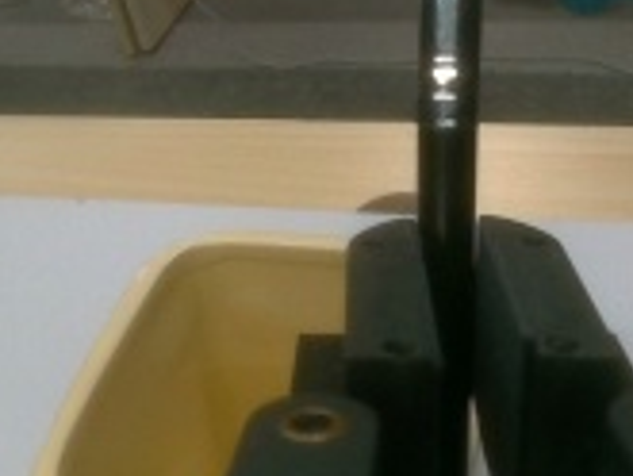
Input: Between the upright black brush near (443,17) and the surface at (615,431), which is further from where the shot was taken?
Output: The upright black brush near (443,17).
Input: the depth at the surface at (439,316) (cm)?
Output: 9.7 centimetres.
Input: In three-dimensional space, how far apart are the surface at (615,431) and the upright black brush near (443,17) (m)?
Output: 0.050 metres.
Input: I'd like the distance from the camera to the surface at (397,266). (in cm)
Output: 9.3 centimetres.
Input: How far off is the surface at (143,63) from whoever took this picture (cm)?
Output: 176.0 centimetres.
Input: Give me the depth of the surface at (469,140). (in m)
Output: 0.095 metres.
